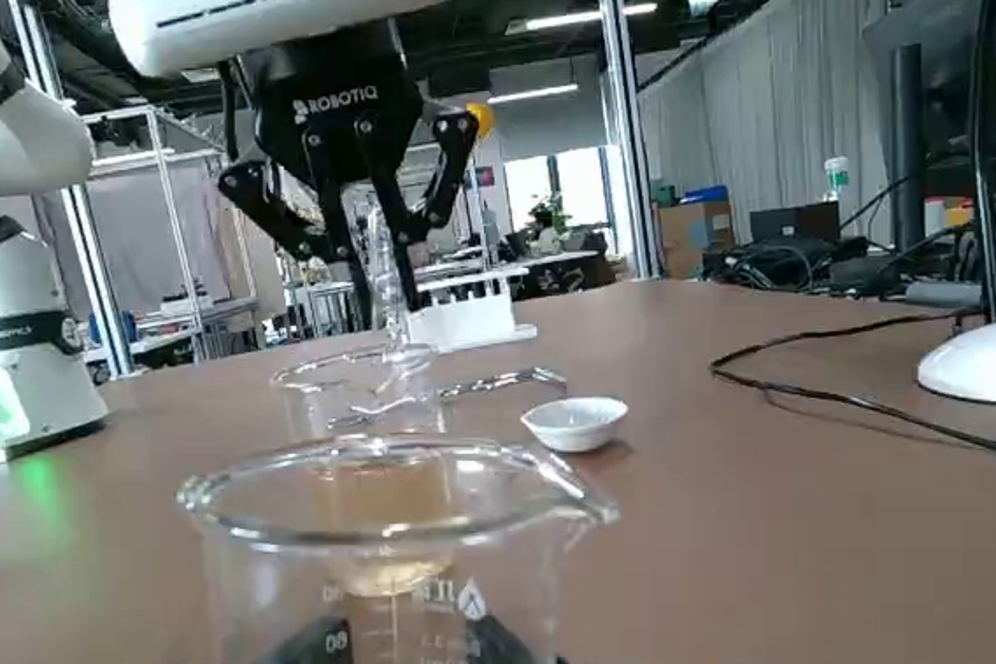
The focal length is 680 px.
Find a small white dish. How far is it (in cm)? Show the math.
Position in the image: (576, 424)
Opposite edges: (527, 427), (618, 422)
Size in pixels = √((618 - 527)² + (427 - 422)²) = 91 px
True size ≈ 5.7 cm
Distance from the camera = focal length × true size / size in pixels = 680 × 5.7 / 91 = 42.6 cm
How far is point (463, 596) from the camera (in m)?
0.107
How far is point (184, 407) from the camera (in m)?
0.892
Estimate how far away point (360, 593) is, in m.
0.105
